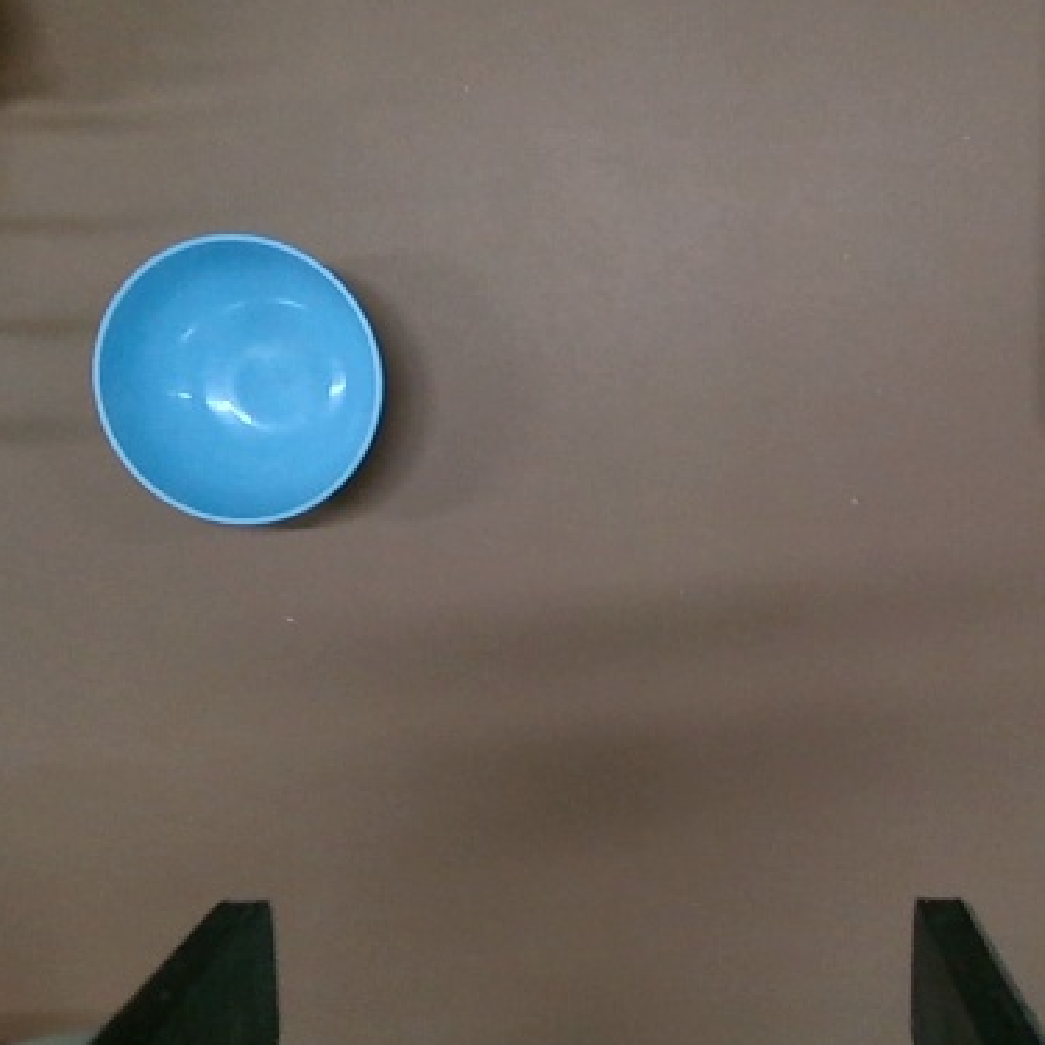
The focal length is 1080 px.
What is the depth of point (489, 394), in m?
0.549
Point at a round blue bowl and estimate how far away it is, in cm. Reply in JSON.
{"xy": [241, 374], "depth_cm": 53.6}
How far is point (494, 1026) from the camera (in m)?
0.591
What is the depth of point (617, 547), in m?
0.560
